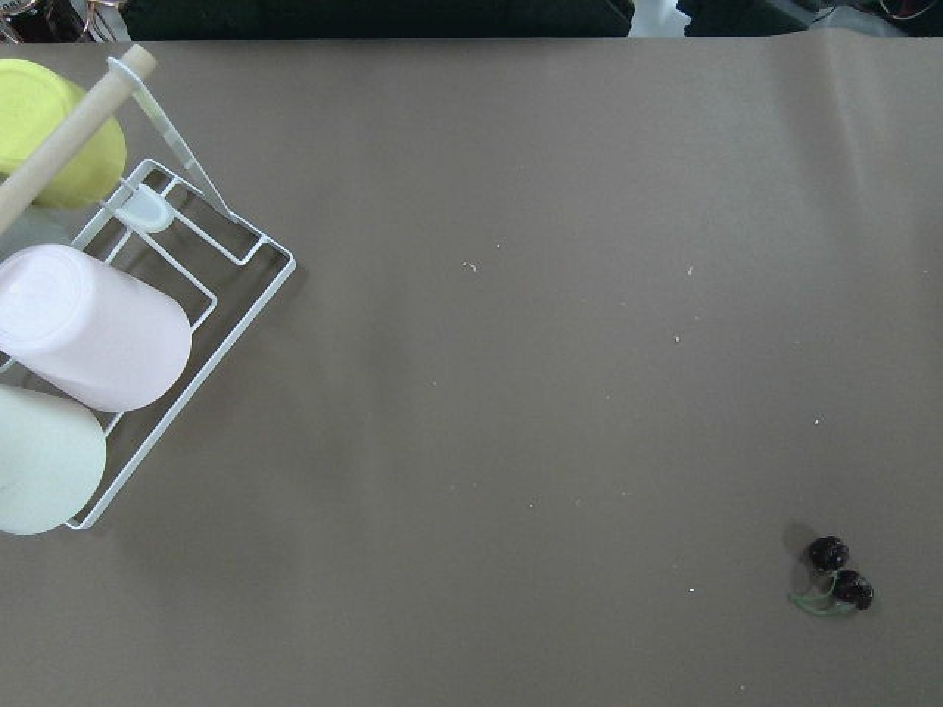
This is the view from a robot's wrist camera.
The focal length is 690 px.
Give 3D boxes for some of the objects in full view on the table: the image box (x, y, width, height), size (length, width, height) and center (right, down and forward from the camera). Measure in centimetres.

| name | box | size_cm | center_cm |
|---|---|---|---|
| dark cherry | [807, 536, 42, 37] | [2.2, 2.1, 1.7] | [24.3, 13.8, 47.0] |

